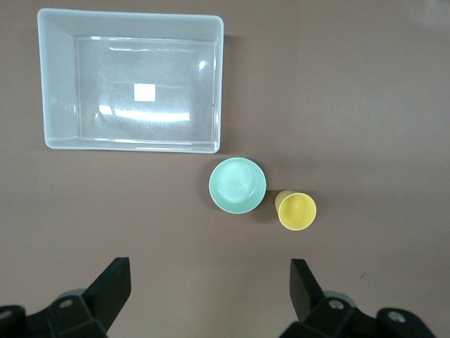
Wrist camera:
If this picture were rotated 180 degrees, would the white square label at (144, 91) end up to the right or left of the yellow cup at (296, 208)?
Right.
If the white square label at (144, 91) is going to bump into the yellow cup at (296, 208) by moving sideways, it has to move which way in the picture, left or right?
Right.
